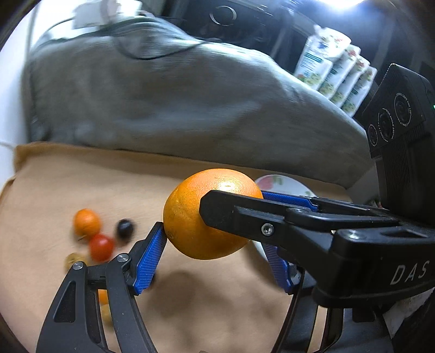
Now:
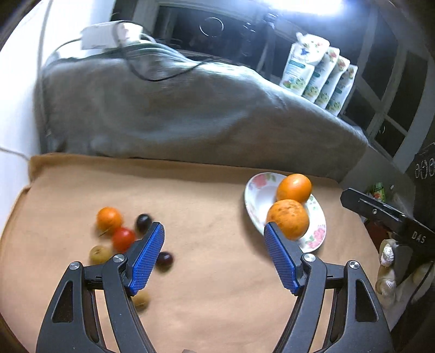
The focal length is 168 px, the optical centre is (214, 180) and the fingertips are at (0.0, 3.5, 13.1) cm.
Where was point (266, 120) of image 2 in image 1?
[277, 115]
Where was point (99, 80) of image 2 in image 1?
[85, 61]
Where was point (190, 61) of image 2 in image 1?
[191, 38]
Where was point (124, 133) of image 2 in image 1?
[111, 120]
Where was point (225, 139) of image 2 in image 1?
[228, 133]
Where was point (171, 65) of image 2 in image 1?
[168, 42]
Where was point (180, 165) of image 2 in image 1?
[173, 160]
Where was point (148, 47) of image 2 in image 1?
[141, 22]
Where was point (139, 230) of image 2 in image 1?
[121, 237]
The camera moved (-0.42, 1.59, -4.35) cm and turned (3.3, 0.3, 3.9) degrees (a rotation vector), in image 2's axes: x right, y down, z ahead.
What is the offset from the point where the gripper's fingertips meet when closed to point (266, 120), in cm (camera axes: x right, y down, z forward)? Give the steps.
In image 1: (277, 115)
Lens distortion: too large to triangulate
Depth by eye: about 26.3 cm
Right of the camera: about 8.9 cm
Down from the camera: about -10.3 cm
Offset = (right, down, depth) - fingertips = (8.9, -10.3, 26.3) - (0.0, 3.5, 13.1) = (8.9, -13.8, 13.2) cm
If I closed now, would that point be between the fingertips? no
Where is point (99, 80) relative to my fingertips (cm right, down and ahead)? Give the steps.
In image 1: (85, 61)
Lens distortion: too large to triangulate
Depth by eye: about 18.0 cm
Right of the camera: about -17.9 cm
Down from the camera: about -15.6 cm
Offset = (right, down, depth) - fingertips = (-17.9, -15.6, 18.0) - (0.0, 3.5, 13.1) = (-17.9, -19.1, 4.9) cm
If I closed now, would that point be between the fingertips? no
